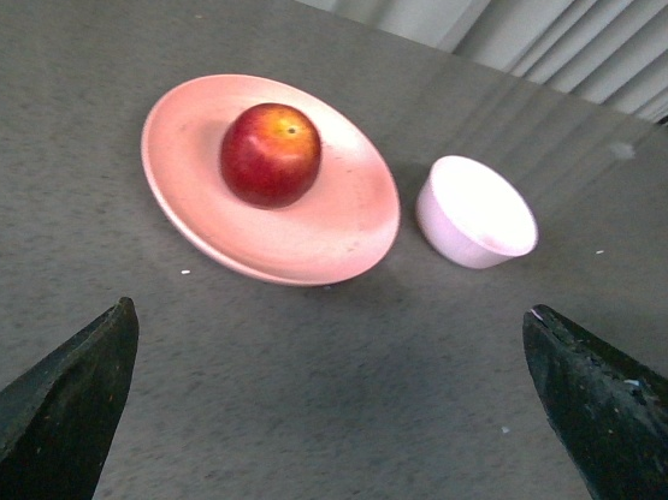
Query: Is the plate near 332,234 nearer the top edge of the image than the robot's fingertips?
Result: Yes.
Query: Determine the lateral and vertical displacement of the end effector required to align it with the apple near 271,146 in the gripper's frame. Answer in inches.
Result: 0.6 inches left / 2.2 inches down.
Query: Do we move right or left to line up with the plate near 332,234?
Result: Right.
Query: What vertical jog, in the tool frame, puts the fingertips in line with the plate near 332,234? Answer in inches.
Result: 5.6 inches down.
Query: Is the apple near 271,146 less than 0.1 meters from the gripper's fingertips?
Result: No.
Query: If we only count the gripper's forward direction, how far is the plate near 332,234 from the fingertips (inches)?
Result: 10.3 inches.
